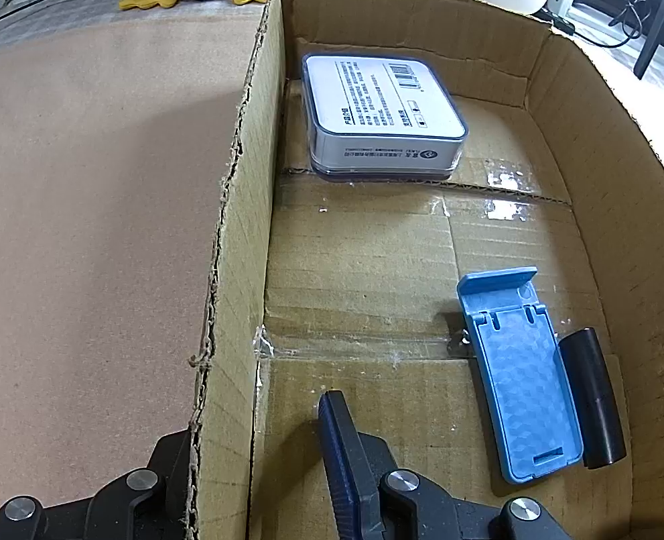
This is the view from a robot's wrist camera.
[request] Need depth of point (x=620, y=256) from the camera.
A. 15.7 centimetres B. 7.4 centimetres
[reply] A
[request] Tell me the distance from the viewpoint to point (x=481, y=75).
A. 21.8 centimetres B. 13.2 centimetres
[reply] A
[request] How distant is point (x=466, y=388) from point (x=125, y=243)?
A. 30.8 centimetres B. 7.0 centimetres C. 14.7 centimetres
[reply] C
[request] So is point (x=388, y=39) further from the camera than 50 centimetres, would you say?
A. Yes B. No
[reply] B
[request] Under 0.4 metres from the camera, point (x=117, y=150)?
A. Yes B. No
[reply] A
